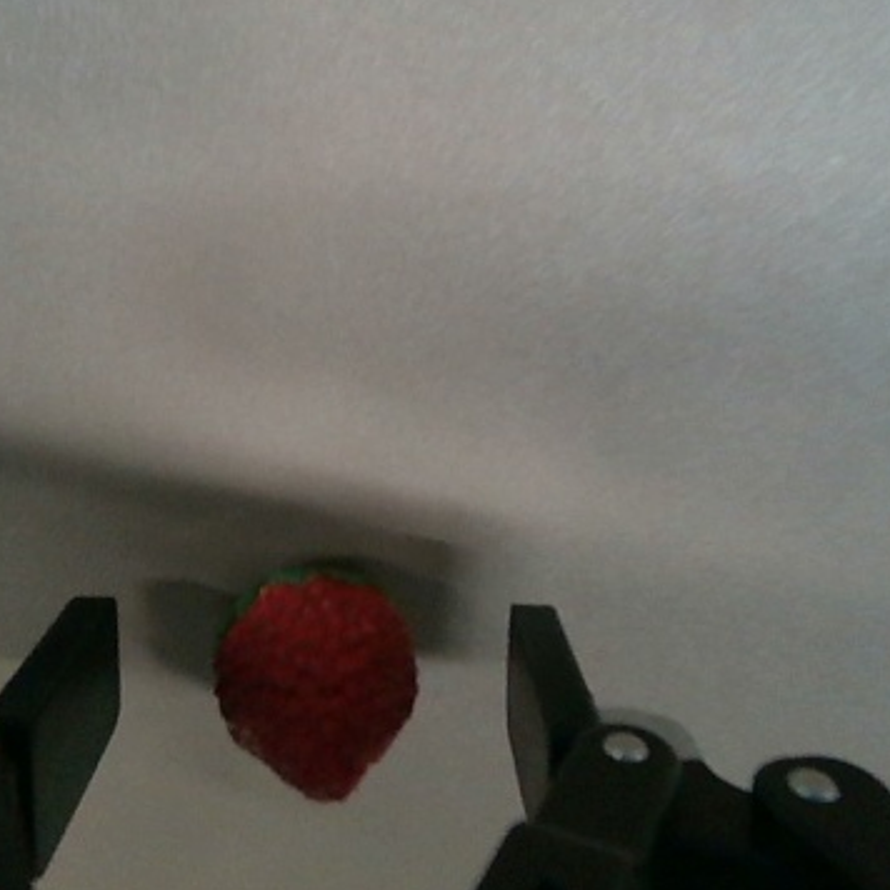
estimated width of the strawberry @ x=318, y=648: 2.9 centimeters
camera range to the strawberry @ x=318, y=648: 14.0 centimeters
